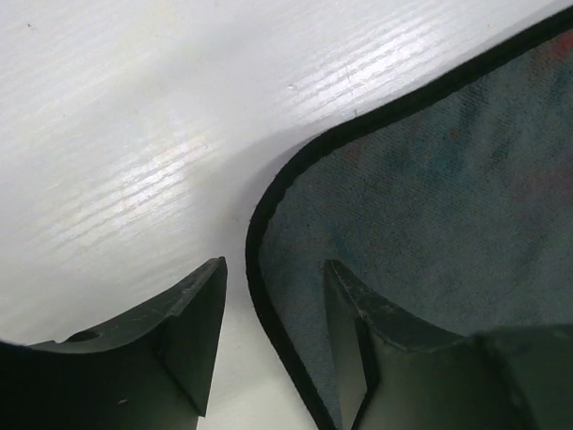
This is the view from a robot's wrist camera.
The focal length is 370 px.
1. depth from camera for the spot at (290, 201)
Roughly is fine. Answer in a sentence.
The depth is 18 cm.
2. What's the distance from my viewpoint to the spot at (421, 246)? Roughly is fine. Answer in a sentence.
Its depth is about 20 cm.
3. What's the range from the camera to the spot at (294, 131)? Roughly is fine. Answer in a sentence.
Its depth is about 18 cm.
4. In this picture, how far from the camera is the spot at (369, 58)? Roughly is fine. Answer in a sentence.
The depth is 17 cm.
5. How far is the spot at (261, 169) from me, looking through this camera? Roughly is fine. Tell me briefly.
18 cm, roughly.
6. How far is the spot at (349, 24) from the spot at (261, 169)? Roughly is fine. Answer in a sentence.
They're about 8 cm apart.
